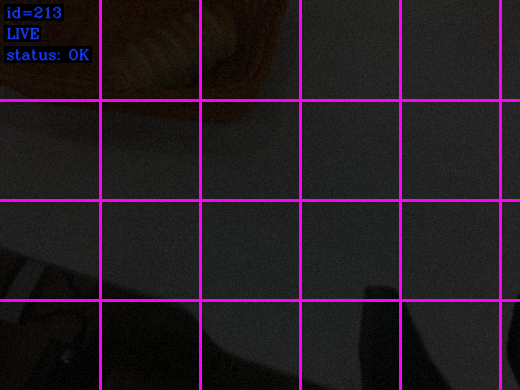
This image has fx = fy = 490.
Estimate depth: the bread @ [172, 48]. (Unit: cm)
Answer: Approximately 47.1 centimetres.
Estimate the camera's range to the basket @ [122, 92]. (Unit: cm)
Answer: Approximately 42.1 centimetres.
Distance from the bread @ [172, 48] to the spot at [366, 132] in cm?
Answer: Approximately 20.4 centimetres.
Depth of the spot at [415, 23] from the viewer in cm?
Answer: Approximately 55.1 centimetres.
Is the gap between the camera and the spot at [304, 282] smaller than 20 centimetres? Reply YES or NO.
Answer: NO.
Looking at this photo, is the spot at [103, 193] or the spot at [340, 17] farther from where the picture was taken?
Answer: The spot at [340, 17].
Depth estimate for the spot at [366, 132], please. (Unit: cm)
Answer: Approximately 49.3 centimetres.
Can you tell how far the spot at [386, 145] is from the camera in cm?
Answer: Approximately 48.5 centimetres.
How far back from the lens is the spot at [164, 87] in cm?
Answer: Approximately 47.6 centimetres.
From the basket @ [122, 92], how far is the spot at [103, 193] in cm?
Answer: Approximately 10.8 centimetres.
